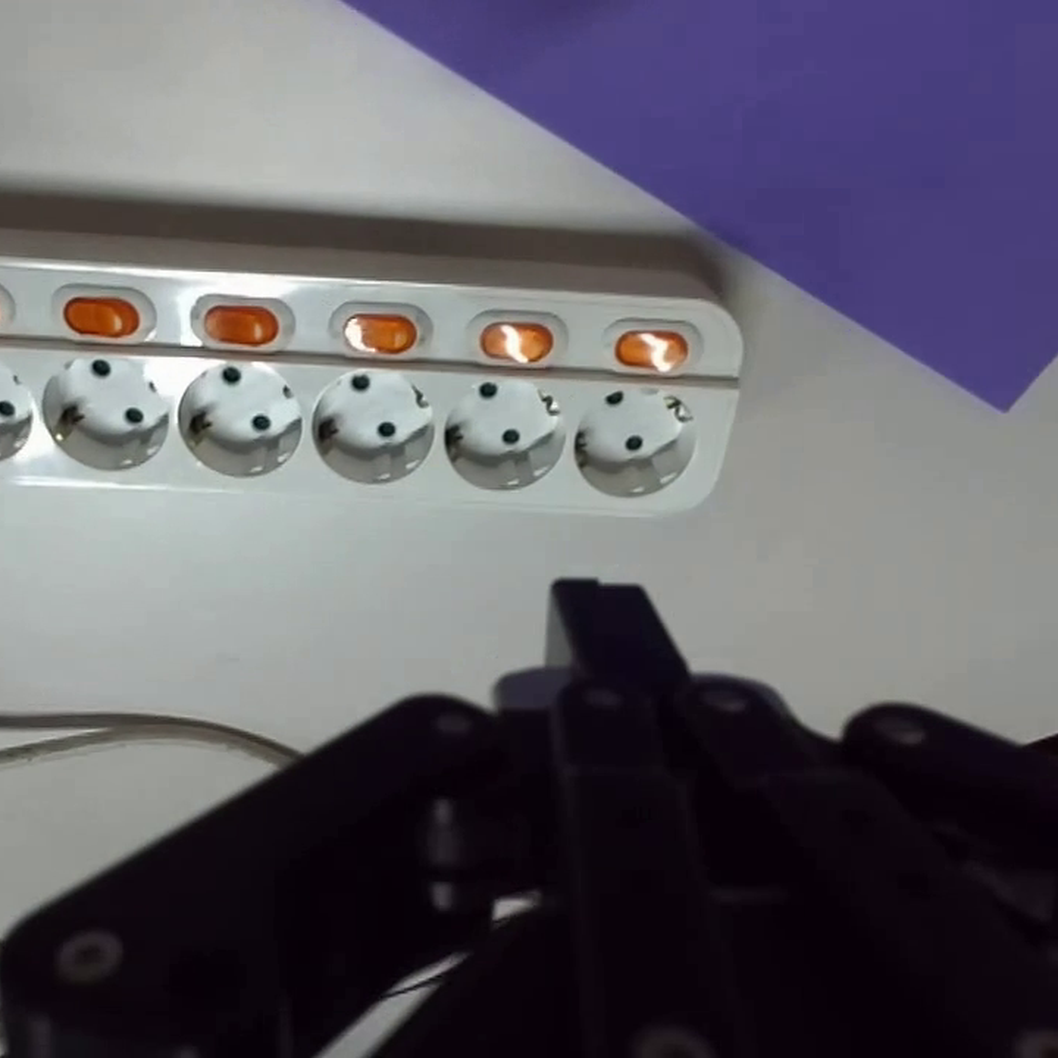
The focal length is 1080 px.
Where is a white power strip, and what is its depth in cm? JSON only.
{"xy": [28, 357], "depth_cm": 32.9}
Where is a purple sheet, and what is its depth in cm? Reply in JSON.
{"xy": [949, 152], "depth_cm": 33.7}
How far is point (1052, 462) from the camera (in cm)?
39.8
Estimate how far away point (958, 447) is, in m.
0.39
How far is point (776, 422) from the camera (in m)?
0.39
